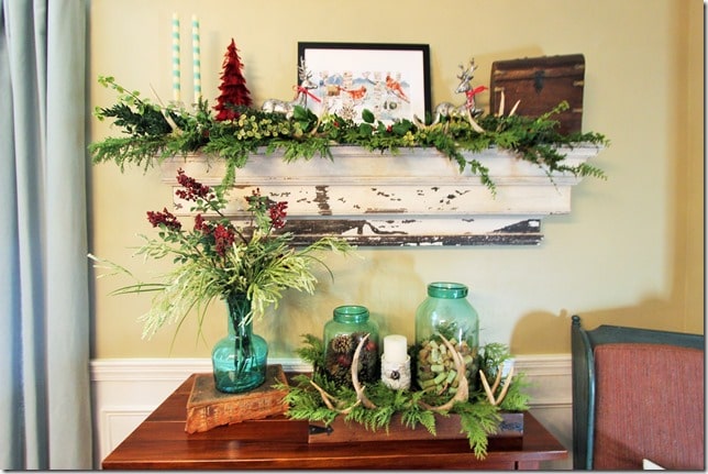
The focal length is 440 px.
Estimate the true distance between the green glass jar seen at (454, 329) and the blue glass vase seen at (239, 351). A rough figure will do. 2 feet.
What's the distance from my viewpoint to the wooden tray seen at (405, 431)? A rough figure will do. 4 feet.
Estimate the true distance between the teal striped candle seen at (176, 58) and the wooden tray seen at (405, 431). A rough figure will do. 4 feet.
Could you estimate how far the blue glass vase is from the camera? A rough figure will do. 4 feet.
